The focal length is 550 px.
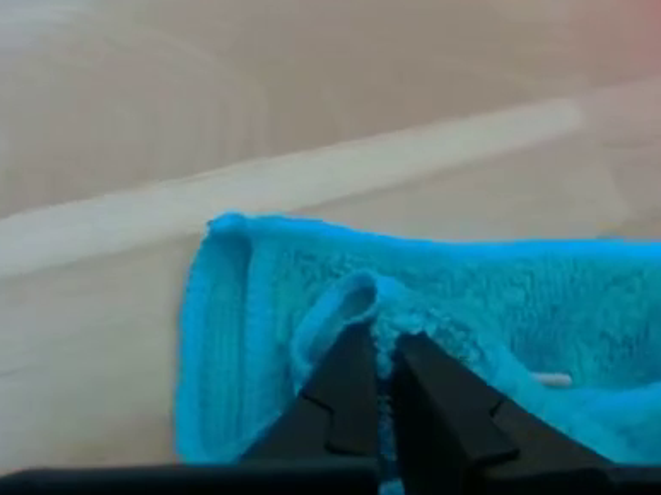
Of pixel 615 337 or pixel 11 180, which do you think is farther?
pixel 615 337

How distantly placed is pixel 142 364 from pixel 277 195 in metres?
0.04

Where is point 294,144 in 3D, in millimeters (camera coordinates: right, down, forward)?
(-8, -23, 127)

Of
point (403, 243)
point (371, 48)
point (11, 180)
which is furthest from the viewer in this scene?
point (371, 48)

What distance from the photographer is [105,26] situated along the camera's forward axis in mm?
117

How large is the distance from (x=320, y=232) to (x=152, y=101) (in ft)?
0.15

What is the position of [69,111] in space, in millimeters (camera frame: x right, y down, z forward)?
(-52, -27, 109)

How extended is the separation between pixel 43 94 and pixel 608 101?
6.28 inches

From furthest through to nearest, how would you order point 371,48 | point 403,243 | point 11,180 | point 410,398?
point 371,48
point 403,243
point 11,180
point 410,398

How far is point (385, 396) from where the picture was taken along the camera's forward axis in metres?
0.09

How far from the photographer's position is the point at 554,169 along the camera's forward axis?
0.514 ft

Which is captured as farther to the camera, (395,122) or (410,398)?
(395,122)

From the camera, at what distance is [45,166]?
10.4cm

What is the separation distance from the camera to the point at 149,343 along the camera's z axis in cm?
10.3

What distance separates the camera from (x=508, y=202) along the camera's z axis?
5.76 inches

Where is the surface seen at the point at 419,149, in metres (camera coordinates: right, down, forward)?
(0.022, -0.025, 0.140)

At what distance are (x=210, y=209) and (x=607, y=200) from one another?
0.380 ft

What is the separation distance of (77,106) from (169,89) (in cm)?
1.9

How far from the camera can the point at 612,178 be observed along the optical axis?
0.17 metres

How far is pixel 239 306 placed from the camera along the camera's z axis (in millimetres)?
111

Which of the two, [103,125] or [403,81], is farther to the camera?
[403,81]

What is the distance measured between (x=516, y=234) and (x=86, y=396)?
108 mm

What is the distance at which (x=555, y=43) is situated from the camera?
0.17 m
